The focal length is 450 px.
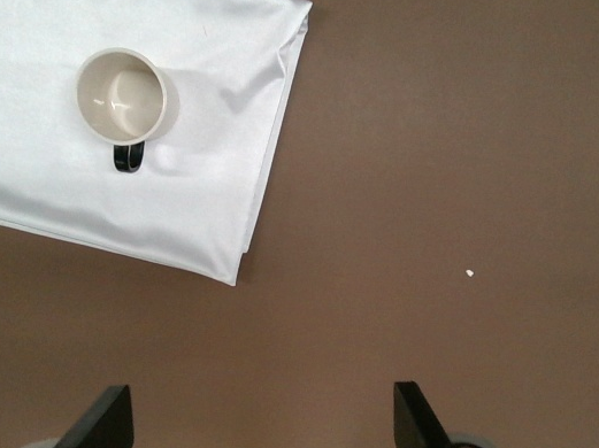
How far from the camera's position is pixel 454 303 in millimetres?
589

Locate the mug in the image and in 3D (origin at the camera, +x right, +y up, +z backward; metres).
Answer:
(122, 98), at (-0.211, 0.150, -0.526)

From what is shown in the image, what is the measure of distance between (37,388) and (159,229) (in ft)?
0.930

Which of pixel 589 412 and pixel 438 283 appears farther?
pixel 589 412

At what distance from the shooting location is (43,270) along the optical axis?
1.834 ft

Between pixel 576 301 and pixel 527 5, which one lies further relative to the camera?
pixel 576 301

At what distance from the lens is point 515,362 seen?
60.7 cm

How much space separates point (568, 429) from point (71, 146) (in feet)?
2.521

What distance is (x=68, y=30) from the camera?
51.1cm

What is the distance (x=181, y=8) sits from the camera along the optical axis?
509mm

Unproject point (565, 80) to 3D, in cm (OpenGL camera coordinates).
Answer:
(32.4, 17.5, -54.5)

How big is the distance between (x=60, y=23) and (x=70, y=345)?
1.311ft

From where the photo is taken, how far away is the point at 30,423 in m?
0.596

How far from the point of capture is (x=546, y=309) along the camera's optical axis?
59.5cm

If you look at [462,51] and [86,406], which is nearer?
[462,51]

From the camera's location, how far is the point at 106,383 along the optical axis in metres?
0.590

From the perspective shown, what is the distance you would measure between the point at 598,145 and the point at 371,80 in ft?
0.980

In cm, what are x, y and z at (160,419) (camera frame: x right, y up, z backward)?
(-19.1, -26.9, -60.3)
